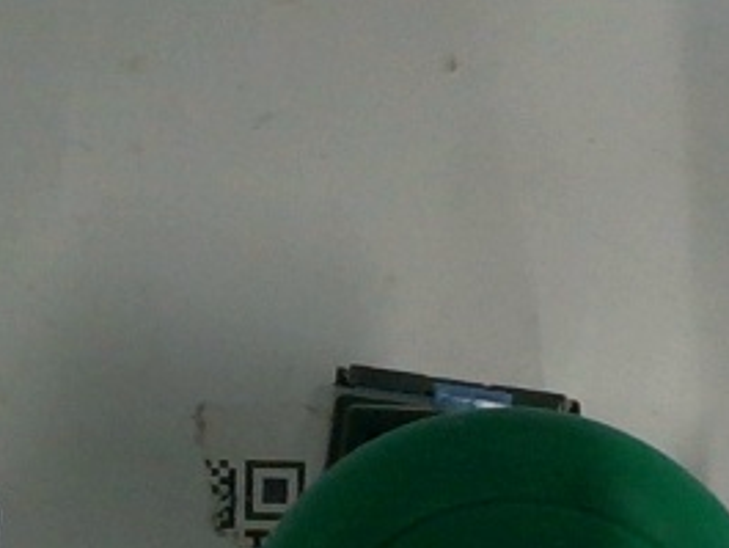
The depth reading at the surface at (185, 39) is 14.4 cm.
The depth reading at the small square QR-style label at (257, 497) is 14.0 cm.
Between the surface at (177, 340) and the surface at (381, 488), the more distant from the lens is the surface at (177, 340).
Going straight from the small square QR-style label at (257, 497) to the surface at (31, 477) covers 2.9 cm.
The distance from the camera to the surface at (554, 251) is 14.2 cm.
